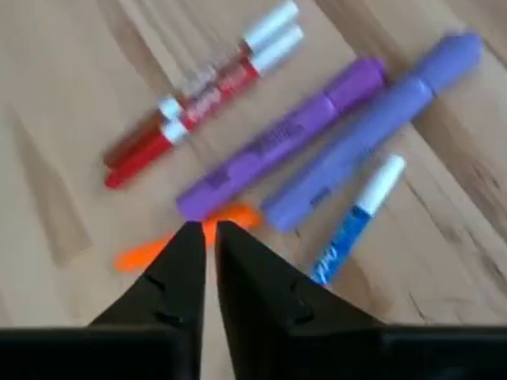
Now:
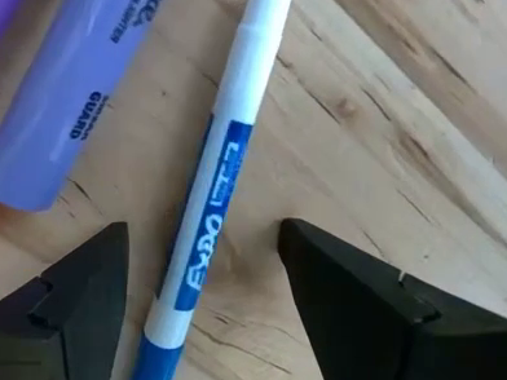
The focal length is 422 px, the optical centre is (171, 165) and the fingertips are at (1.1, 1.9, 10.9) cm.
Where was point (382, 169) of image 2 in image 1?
[466, 271]
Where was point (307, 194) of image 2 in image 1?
[422, 271]
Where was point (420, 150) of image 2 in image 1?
[497, 270]
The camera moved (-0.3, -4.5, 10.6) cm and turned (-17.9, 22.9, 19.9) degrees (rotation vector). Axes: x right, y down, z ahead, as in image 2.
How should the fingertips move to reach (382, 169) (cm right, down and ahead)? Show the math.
Match in image 1: (466, 271)
Lens distortion: small
Without the rotation = (466, 271) rotated by (17.9, -22.9, -19.9) degrees = (257, 69)
Parallax in x = 257 - 382 = -125 px
Pixels from centre = 257 - 171 = 86 px
Depth = (focal length * move right - pixels from centre * move ahead) / parallax = (422 * (-0.3) - 86 * 10.6) / (-125) = (-126.6 - 911.6) / (-125) = -1038.2 / (-125) = 8.3 cm
Right of the camera = (x - centre x) * depth / focal length = (382 - 171) * 8.3 / 422 = 4.2 cm
Down from the camera = (y - centre y) * depth / focal length = (169 - 165) * 8.3 / 422 = 0.1 cm
Offset = (right, down, depth) - fingertips = (4.2, 0.1, 8.3) - (1.1, 1.9, 10.9) = (3.1, -1.8, -2.6) cm
Between the fingers? no
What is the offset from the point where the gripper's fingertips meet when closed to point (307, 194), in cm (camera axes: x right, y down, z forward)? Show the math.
Match in image 1: (422, 271)
Lens distortion: small
Without the rotation = (422, 271) rotated by (17.9, -22.9, -19.9) degrees = (227, 81)
Parallax in y = 81 - 194 = -113 px
Pixels from centre = 81 - 165 = -84 px
Depth = (focal length * move down - pixels from centre * move ahead) / parallax = (422 * (-4.5) - (-84) * 10.6) / (-113) = (-1899 - (-890.4)) / (-113) = -1008.6 / (-113) = 8.9 cm
Right of the camera = (x - centre x) * depth / focal length = (307 - 171) * 8.9 / 422 = 2.9 cm
Down from the camera = (y - centre y) * depth / focal length = (194 - 165) * 8.9 / 422 = 0.6 cm
Offset = (right, down, depth) - fingertips = (2.9, 0.6, 8.9) - (1.1, 1.9, 10.9) = (1.8, -1.3, -2.0) cm
Between the fingers? no
